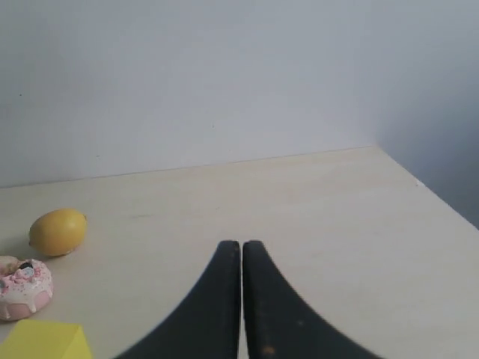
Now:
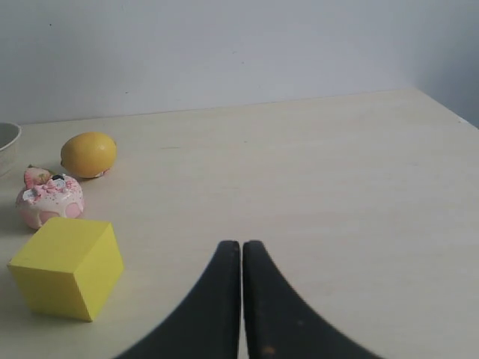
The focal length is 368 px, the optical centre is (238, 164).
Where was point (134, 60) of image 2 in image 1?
[105, 126]
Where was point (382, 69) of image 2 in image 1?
[345, 130]
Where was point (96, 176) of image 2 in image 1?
[66, 253]
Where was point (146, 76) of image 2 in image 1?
[117, 140]
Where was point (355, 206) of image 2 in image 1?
[322, 282]
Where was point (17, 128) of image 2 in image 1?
out of view
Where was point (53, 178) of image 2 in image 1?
[21, 267]
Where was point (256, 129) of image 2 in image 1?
[227, 193]
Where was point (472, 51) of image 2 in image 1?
[426, 112]
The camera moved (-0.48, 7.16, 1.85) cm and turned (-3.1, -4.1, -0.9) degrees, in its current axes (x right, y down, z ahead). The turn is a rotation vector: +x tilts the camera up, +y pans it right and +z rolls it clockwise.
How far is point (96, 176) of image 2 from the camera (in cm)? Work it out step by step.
Match in image 1: (66, 253)
Lens distortion: small
Without the rotation = (66, 253) rotated by (3.1, 4.1, 0.9) degrees = (98, 227)
Parallax in y = 227 - 176 = 51 px
Pixels from centre = 227 - 164 = 63 px
Depth = (focal length * move down - pixels from centre * move ahead) / parallax = (368 * 7.16 - 63 * 1.85) / 51 = (2634.88 - 116.55) / 51 = 2518.33 / 51 = 49.4 cm
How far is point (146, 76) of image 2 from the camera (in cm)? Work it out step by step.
Match in image 1: (117, 140)
Lens distortion: small
Without the rotation = (117, 140) rotated by (3.1, 4.1, 0.9) degrees = (146, 119)
Parallax in y = 119 - 76 = 43 px
Pixels from centre = 119 - 164 = -45 px
Depth = (focal length * move down - pixels from centre * move ahead) / parallax = (368 * 7.16 - (-45) * 1.85) / 43 = (2634.88 - (-83.25)) / 43 = 2718.13 / 43 = 63.2 cm
